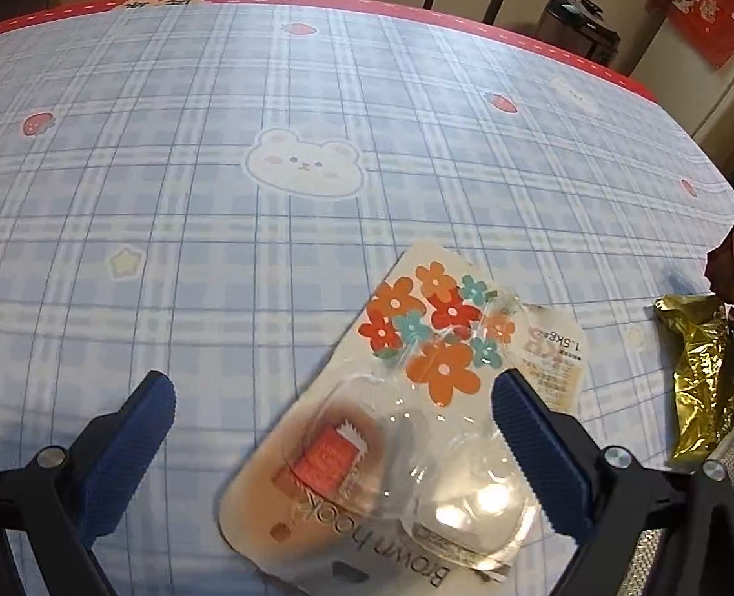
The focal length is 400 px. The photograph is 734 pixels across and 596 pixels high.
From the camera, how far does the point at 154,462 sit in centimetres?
12.5

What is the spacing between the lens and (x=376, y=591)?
121 millimetres

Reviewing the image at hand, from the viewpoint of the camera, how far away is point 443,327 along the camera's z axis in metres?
0.177

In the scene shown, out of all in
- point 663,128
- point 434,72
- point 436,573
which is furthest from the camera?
point 663,128

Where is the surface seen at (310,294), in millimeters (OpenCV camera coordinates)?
(-24, -2, 173)

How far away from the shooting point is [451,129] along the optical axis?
0.829 feet

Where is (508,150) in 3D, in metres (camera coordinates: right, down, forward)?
(0.103, -0.103, 0.258)

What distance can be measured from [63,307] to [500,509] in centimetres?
20.4

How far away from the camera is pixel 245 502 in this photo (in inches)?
4.87

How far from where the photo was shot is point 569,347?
19.1 cm

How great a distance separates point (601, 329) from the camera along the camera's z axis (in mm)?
204

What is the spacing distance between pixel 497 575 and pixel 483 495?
1.55 inches

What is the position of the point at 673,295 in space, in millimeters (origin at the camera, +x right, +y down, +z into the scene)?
(221, 4, 223)

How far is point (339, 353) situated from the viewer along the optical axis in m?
0.160

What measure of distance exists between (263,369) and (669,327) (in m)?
0.258

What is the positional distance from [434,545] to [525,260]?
0.155 meters

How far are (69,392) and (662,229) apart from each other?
1.370 feet

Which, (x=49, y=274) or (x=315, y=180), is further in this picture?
(x=315, y=180)

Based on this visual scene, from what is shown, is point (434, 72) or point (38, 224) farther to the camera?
point (434, 72)

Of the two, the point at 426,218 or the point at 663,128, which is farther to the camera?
the point at 663,128

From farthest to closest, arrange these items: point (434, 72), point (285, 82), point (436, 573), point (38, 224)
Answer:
point (434, 72) > point (285, 82) > point (38, 224) > point (436, 573)

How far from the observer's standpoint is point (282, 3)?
302 millimetres

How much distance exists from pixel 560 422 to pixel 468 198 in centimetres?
16.5
